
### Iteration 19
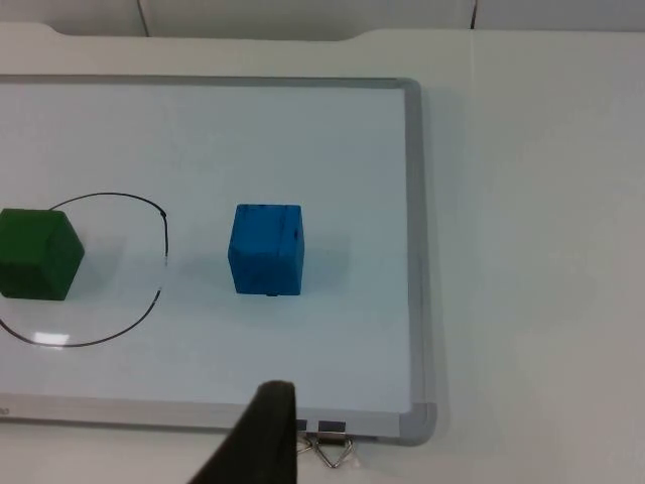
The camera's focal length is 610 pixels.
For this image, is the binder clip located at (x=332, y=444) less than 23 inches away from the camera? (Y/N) Y
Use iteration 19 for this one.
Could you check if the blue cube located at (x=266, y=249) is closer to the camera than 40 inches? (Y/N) Y

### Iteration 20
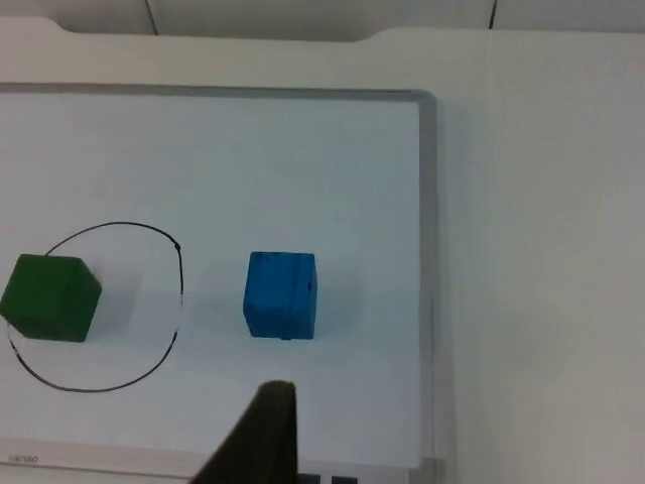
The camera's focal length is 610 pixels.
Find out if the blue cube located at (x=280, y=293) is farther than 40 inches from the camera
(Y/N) N

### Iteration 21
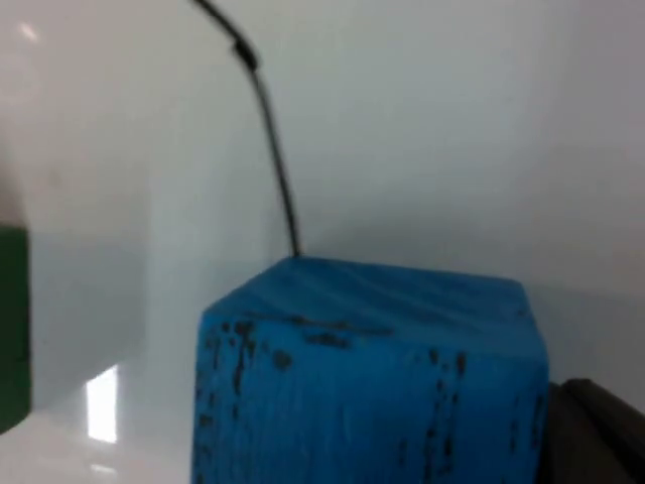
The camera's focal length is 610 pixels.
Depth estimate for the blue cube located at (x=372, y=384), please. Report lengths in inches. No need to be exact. 4 inches
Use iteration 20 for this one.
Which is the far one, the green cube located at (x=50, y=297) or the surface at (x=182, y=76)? the surface at (x=182, y=76)

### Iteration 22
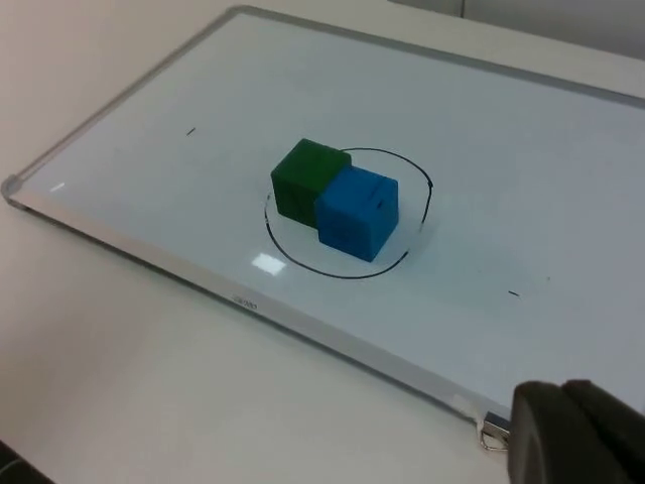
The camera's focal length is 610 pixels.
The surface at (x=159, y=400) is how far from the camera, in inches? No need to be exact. 17 inches

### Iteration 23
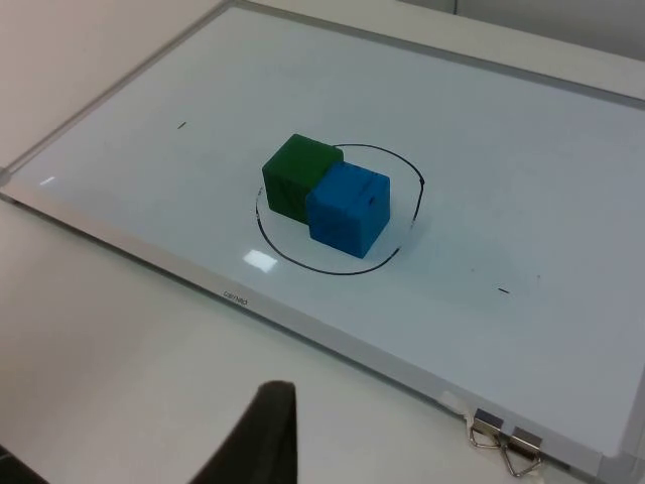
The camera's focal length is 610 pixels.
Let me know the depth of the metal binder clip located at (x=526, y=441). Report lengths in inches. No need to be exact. 15 inches
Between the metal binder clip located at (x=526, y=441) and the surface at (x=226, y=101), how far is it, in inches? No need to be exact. 18 inches
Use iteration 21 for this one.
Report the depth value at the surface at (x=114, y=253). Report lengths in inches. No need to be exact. 6 inches
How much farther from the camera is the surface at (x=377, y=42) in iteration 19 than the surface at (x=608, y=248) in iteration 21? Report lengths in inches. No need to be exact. 22 inches
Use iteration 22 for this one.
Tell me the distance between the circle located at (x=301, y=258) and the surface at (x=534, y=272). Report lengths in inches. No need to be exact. 7 inches
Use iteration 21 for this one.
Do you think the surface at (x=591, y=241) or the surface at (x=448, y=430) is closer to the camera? the surface at (x=448, y=430)
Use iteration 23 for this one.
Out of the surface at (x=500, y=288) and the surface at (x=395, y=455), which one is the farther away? the surface at (x=500, y=288)
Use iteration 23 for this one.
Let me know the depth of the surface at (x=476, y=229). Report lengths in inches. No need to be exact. 20 inches
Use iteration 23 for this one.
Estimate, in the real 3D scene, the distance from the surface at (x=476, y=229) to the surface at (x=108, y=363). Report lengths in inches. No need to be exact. 12 inches
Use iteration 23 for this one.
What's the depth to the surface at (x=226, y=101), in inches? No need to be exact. 26 inches
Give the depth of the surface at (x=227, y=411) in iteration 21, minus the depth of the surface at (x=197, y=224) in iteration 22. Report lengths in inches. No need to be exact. -18 inches
